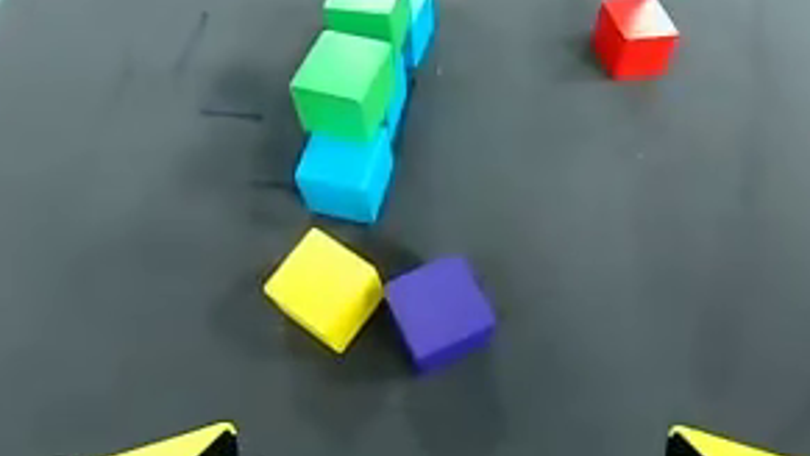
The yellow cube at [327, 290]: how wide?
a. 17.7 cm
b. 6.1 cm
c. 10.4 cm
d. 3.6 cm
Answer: d
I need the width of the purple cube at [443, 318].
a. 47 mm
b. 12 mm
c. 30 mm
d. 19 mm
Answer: c
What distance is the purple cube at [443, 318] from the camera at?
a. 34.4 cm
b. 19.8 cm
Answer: b
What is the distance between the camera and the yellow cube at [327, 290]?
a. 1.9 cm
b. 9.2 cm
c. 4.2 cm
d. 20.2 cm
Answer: d
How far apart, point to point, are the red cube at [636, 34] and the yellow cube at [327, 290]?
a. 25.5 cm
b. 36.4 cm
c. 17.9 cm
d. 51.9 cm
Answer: c
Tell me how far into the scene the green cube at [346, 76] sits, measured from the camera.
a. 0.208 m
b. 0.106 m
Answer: a
